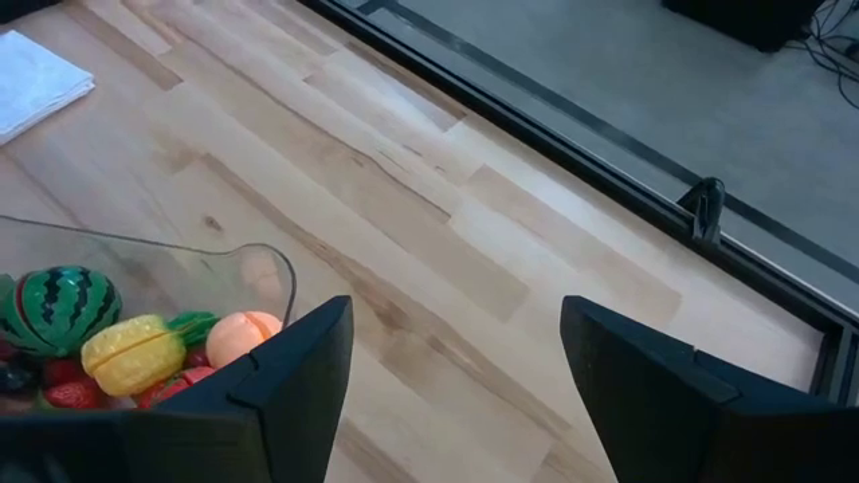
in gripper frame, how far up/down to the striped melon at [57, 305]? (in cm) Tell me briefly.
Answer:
Move the gripper 7.8 cm down.
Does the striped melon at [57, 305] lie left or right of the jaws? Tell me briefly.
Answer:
Going by the photo, left.
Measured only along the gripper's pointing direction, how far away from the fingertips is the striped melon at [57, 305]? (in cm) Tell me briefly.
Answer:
14.3 cm ahead.
